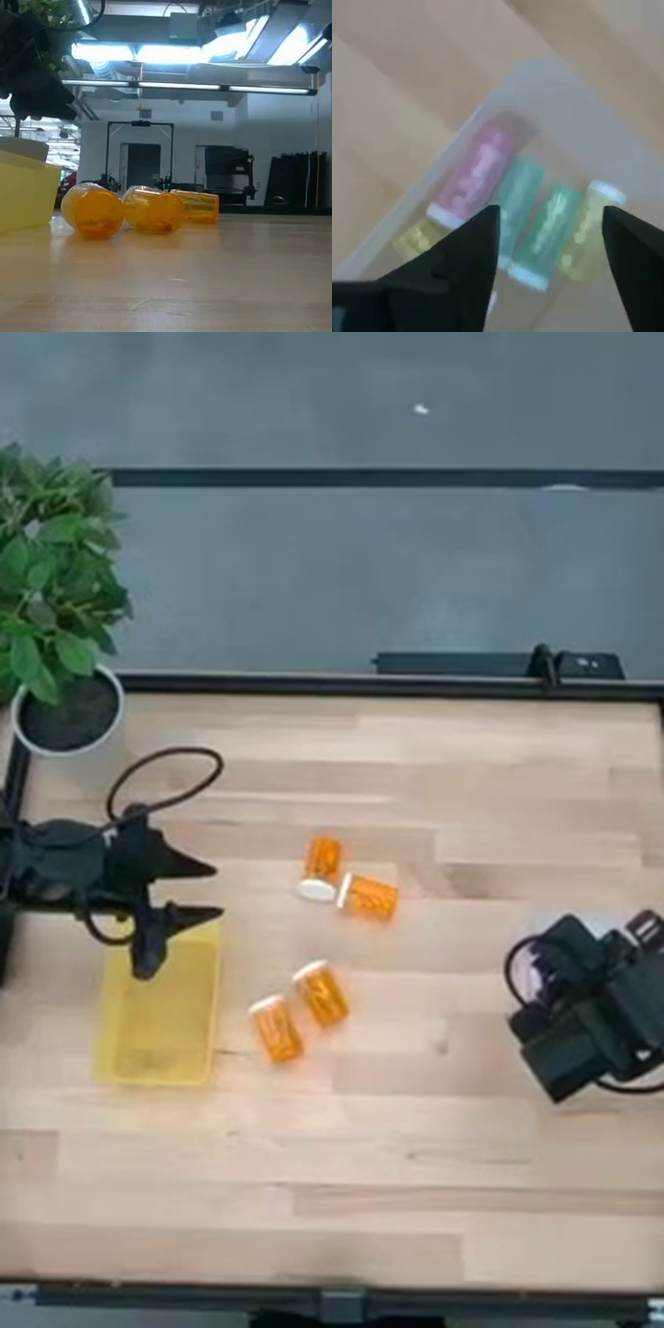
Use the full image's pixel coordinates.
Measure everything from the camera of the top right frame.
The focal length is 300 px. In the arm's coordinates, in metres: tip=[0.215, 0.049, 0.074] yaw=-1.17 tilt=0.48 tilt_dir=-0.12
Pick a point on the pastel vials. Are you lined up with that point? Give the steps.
Pastel vials: at (521, 214)
Where the gripper would land: (511, 202)
Error right in the image ≈ 0.007 m
Error up in the image ≈ -0.009 m
Image right, in the arm's axes = (cos(yaw), sin(yaw)) = (cos(-1.17), sin(-1.17)) = (0.390, -0.921)
Image up, in the arm's axes = (-sin(yaw), cos(yaw)) = (0.921, 0.390)
Move = error right × image right + error up × image up = 0.007 × (0.390, -0.921) + (-0.009) × (0.921, 0.390) = (-0.006, -0.010) m
New position = tip + move = (0.215, 0.049) + (-0.006, -0.010) = (0.209, 0.039) m
Length of the move = √((-0.006)² + (-0.010)²) = 0.012 m
Lined up (within 0.02 m)? 0.012 < 0.02, so yes
